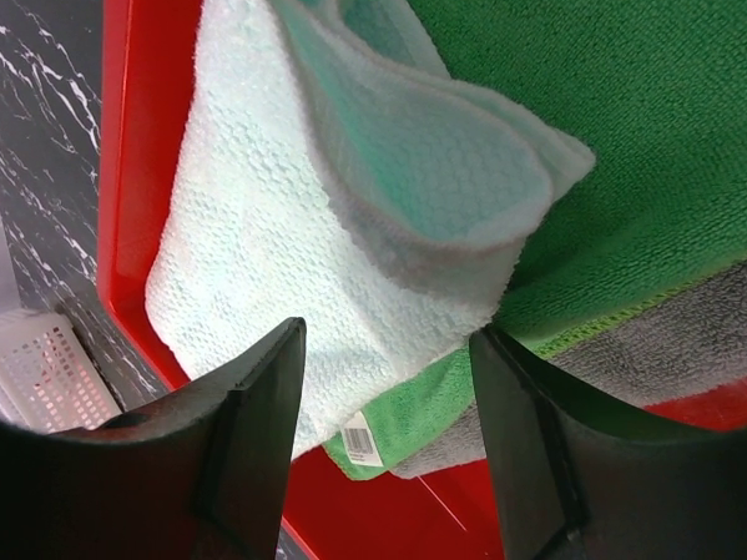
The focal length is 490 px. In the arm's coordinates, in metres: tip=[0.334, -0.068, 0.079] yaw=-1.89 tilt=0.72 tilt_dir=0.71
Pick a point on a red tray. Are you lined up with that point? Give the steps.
Red tray: pixel (439, 515)
Going straight down, the gripper lands at: (391, 325)
Offset right in the picture ≈ -0.014 m (measured parallel to the ground, though from here the point appears right of the landing spot)
Offset up in the picture ≈ -0.187 m
Picture right, in the arm's axes = (cos(yaw), sin(yaw)) = (cos(-1.89), sin(-1.89)) = (-0.314, -0.949)
Picture up, in the arm's axes = (-sin(yaw), cos(yaw)) = (0.949, -0.314)
Move = offset right × picture right + offset up × picture up = -0.014 × (-0.314, -0.949) + (-0.187) × (0.949, -0.314) = (-0.173, 0.072) m
Target = tip + move = (0.334, -0.068) + (-0.173, 0.072) = (0.161, 0.004) m
Distance to move = √((-0.173)² + 0.072²) = 0.187 m
Lined up (within 0.02 m)? 0.187 ≥ 0.02, so no
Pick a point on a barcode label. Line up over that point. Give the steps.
Barcode label: pixel (358, 440)
Going straight down, the gripper lands at: (391, 325)
Offset right in the picture ≈ -0.042 m
Offset up in the picture ≈ -0.106 m
Picture right, in the arm's axes = (cos(yaw), sin(yaw)) = (cos(-1.89), sin(-1.89)) = (-0.314, -0.949)
Picture up, in the arm's axes = (-sin(yaw), cos(yaw)) = (0.949, -0.314)
Move = offset right × picture right + offset up × picture up = -0.042 × (-0.314, -0.949) + (-0.106) × (0.949, -0.314) = (-0.087, 0.073) m
Target = tip + move = (0.334, -0.068) + (-0.087, 0.073) = (0.247, 0.005) m
Distance to move = √((-0.087)² + 0.073²) = 0.114 m
Lined up to begin with (within 0.02 m)? 0.114 ≥ 0.02, so no
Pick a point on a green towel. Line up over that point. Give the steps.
Green towel: pixel (652, 60)
Going straight down, the gripper lands at: (391, 325)
Offset right in the picture ≈ 0.052 m
Offset up in the picture ≈ 0.077 m
Picture right, in the arm's axes = (cos(yaw), sin(yaw)) = (cos(-1.89), sin(-1.89)) = (-0.314, -0.949)
Picture up, in the arm's axes = (-sin(yaw), cos(yaw)) = (0.949, -0.314)
Move = offset right × picture right + offset up × picture up = 0.052 × (-0.314, -0.949) + 0.077 × (0.949, -0.314) = (0.057, -0.074) m
Target = tip + move = (0.334, -0.068) + (0.057, -0.074) = (0.391, -0.142) m
Distance to move = √(0.057² + (-0.074)²) = 0.093 m
Lined up to begin with (within 0.02 m)? 0.093 ≥ 0.02, so no
